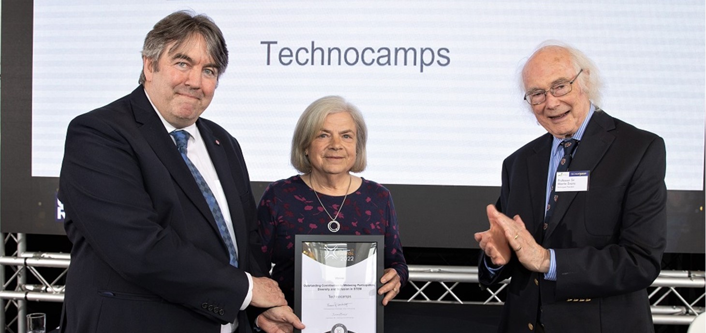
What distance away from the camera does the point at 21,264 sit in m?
4.31

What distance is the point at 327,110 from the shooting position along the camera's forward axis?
2602 millimetres

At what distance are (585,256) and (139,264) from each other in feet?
4.85

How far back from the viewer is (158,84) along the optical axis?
6.49 feet

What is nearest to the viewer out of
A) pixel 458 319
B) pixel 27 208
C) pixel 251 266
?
pixel 251 266

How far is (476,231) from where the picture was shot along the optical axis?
4078 millimetres

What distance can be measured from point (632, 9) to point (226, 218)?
3.29 meters

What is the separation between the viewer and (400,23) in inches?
161

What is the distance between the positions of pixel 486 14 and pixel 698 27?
1.44 meters

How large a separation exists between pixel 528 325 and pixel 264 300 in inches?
39.0

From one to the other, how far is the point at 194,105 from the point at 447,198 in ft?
8.05

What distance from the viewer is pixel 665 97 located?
155 inches

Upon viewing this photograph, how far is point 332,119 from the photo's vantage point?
2602 mm

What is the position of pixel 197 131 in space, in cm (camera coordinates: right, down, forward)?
(-60, -14, 221)

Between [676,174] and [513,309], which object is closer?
[513,309]

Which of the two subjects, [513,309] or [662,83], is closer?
[513,309]

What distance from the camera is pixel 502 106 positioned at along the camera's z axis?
404 centimetres

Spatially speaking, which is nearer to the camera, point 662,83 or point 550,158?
point 550,158

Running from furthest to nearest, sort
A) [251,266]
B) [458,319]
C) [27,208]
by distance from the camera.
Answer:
[27,208], [458,319], [251,266]

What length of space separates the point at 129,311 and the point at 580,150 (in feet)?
5.47

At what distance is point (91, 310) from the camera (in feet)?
5.95

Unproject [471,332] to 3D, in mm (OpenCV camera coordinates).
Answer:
(691, 970, 3357)

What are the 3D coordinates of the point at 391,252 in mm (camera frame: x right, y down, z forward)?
(175, 394, 2621)
